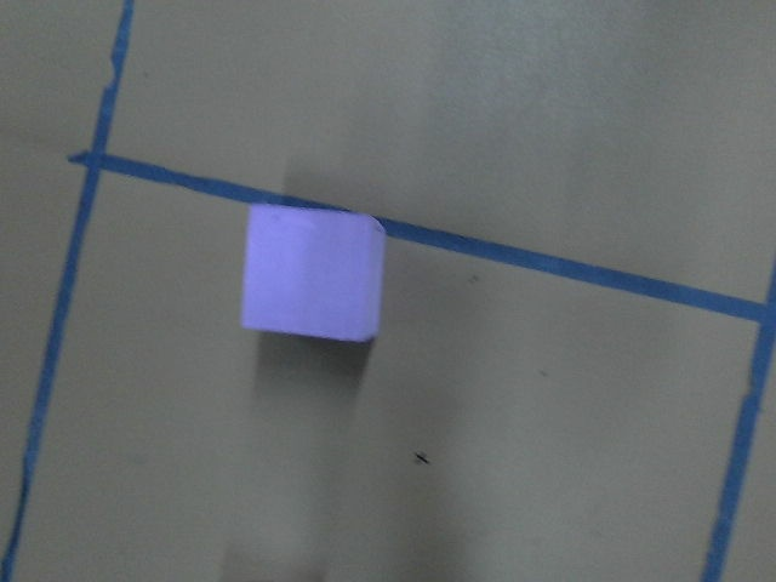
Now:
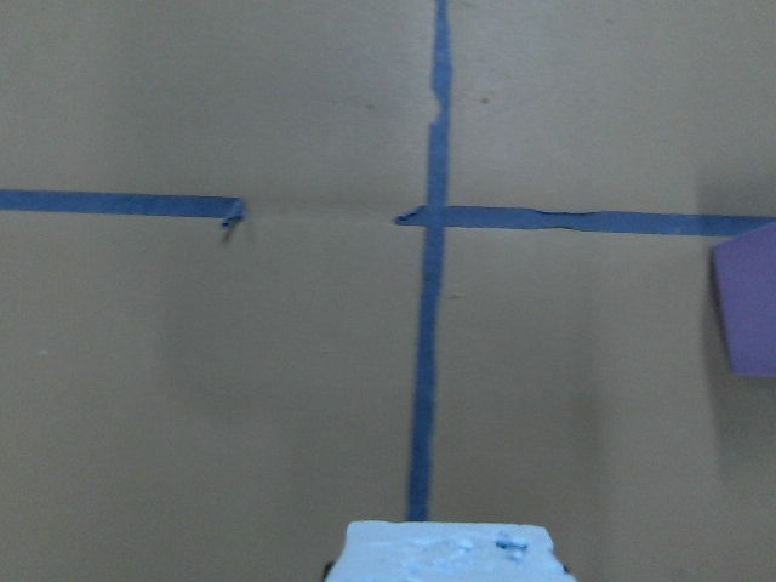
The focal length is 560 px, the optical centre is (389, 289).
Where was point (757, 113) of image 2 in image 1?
[352, 119]
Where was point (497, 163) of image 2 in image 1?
[146, 126]
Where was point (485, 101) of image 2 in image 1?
[147, 76]
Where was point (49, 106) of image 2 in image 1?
out of view
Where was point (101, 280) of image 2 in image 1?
out of view
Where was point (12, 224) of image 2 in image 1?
out of view
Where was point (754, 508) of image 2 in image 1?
[267, 415]
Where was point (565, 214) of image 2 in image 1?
[185, 175]
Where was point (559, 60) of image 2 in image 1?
[209, 50]
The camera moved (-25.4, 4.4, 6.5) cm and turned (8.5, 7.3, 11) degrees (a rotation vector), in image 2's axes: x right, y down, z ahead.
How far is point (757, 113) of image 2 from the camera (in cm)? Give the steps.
In image 1: (352, 119)
Lens distortion: small
Without the rotation = (352, 119) rotated by (-8.5, -7.3, -11) degrees = (258, 220)
Shift in x = 258 - 757 = -499 px
Pixels from centre = 258 - 389 = -131 px
Depth = (focal length × move right - pixels from centre × move ahead) / shift = (560 × (-25.4) - (-131) × 6.5) / (-499) = (-14224 - (-851.5)) / (-499) = -13372.5 / (-499) = 26.8 cm
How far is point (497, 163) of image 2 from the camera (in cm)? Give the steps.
In image 1: (146, 126)
Lens distortion: small
Without the rotation = (146, 126) rotated by (-8.5, -7.3, -11) degrees = (43, 262)
Shift in x = 43 - 497 = -454 px
Pixels from centre = 43 - 389 = -346 px
Depth = (focal length × move right - pixels from centre × move ahead) / shift = (560 × (-25.4) - (-346) × 6.5) / (-454) = (-14224 - (-2249)) / (-454) = -11975 / (-454) = 26.4 cm
